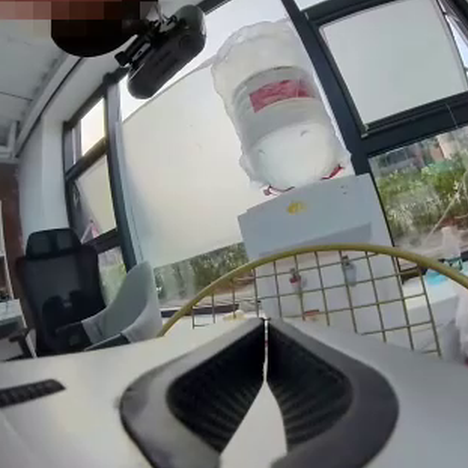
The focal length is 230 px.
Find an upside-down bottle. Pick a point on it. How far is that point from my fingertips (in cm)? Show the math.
Where the fingertips would meet: pixel (248, 313), depth ≈ 10.7 cm
Upside-down bottle: pixel (276, 116), depth ≈ 49.9 cm
Ahead = object depth - fingertip depth = 49.9 - 10.7 = 39.2 cm
Right of the fingertips ≈ 3.8 cm
Down from the fingertips ≈ -26.0 cm
Total distance = √(ahead² + right² + down²) = √(39.2² + 3.8² + (-26.0)²) = 47.2 cm
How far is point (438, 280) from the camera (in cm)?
73.0
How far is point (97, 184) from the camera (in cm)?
187.8
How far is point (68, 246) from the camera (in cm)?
113.9
